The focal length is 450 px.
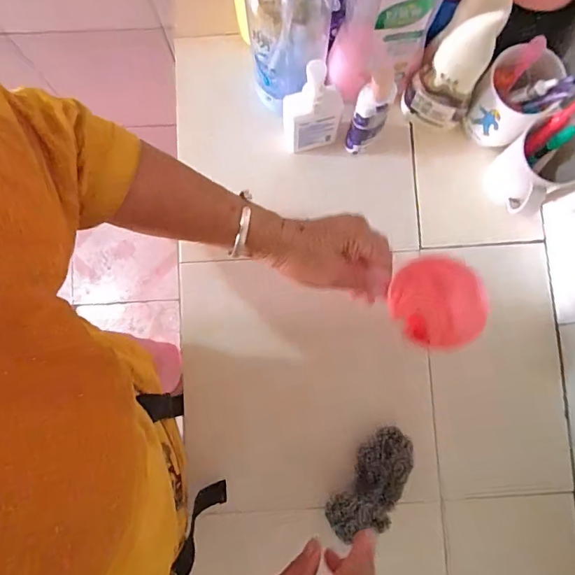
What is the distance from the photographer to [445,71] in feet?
1.548

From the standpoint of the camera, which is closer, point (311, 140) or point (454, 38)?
point (454, 38)

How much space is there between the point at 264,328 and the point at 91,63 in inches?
23.02

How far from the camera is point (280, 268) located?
389 mm

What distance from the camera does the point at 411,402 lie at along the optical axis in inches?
21.02

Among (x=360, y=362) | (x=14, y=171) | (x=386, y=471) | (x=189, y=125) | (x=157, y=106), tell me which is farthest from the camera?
(x=157, y=106)

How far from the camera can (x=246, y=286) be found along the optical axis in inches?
22.65

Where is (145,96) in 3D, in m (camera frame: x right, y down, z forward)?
(-0.263, -0.356, 0.843)

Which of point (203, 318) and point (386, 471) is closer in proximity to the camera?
point (386, 471)

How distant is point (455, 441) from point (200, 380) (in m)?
0.308

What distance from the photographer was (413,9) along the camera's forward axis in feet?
1.365

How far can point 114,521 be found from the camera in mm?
245

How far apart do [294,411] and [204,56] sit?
1.549ft

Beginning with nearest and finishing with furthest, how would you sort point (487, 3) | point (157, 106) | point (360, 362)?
point (487, 3) < point (360, 362) < point (157, 106)

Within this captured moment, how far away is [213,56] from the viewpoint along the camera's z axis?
59.5 cm

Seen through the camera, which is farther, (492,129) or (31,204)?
(492,129)

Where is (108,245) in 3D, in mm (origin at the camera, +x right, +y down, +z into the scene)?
(-515, -120, 1307)

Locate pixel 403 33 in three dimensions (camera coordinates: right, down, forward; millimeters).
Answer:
(115, -253, 451)

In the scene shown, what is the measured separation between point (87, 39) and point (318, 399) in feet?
2.265

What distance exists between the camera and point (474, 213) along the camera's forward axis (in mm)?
583

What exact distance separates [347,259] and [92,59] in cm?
66.1

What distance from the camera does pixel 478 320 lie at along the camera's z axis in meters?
0.377

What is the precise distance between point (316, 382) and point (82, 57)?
679mm
